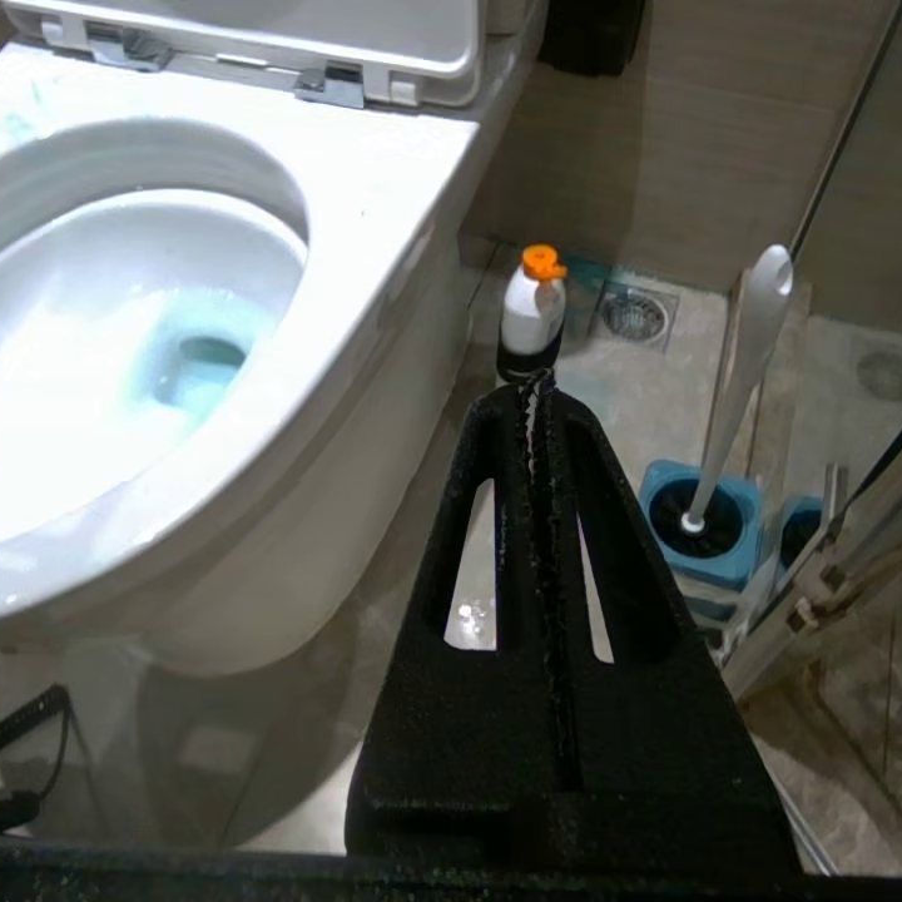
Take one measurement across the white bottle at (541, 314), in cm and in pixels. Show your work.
True size: about 6.0 cm
Opposite edges: (503, 310), (564, 317)
Apparent size = sqrt((564 - 503)^2 + (317 - 310)^2) = 61 px
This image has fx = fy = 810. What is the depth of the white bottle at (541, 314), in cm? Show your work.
Distance = focal length * true size / apparent size = 810 * 6.0 / 61 = 79.7 cm
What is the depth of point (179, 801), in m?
0.729
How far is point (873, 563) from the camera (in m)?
0.453
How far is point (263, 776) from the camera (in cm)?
74.0
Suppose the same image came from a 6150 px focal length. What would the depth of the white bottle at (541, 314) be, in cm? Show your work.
Distance = focal length * true size / apparent size = 6150 * 6.0 / 61 = 604.9 cm
